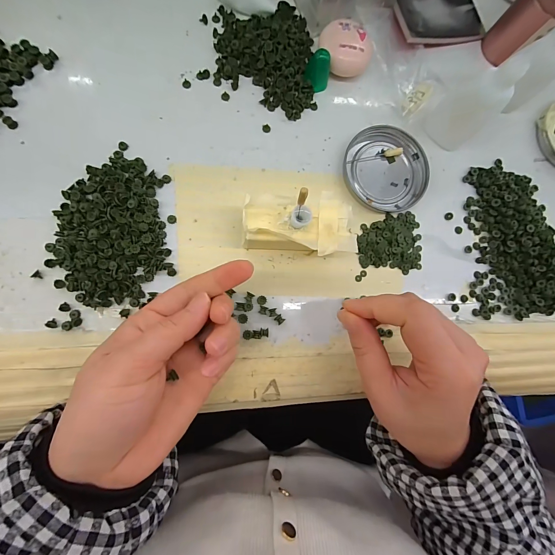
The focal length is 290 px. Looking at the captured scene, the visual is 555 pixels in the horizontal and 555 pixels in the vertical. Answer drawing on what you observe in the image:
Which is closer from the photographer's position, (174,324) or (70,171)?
(174,324)

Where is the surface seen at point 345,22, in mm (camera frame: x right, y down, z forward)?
(60, -224, 256)

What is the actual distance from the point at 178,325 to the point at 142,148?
0.164 meters

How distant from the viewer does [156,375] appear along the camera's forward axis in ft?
0.516

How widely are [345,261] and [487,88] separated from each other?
170 millimetres

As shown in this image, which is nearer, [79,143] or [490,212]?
[79,143]

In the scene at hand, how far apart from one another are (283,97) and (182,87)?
8.9 cm

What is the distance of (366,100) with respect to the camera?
0.918ft

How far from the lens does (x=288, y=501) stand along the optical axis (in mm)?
223

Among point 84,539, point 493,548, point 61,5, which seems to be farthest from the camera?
point 61,5

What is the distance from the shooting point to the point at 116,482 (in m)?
0.155

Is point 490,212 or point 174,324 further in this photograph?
point 490,212

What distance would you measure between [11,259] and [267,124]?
0.230m

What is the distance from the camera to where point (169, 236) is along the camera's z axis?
0.237 metres

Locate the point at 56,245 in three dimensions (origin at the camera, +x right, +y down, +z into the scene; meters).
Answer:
(-0.169, -0.024, 0.223)

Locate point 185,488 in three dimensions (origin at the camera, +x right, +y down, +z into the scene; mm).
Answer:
(-84, 195, 268)

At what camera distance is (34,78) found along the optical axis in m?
0.236

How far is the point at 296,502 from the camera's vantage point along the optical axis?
22.4 cm

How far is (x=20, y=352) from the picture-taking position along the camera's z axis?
0.211 m

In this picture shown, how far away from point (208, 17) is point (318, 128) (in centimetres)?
13.8

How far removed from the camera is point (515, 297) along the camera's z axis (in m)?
0.273

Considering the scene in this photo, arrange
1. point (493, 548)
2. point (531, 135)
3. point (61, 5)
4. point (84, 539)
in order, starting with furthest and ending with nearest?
point (531, 135)
point (61, 5)
point (493, 548)
point (84, 539)

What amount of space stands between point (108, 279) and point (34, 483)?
0.411ft
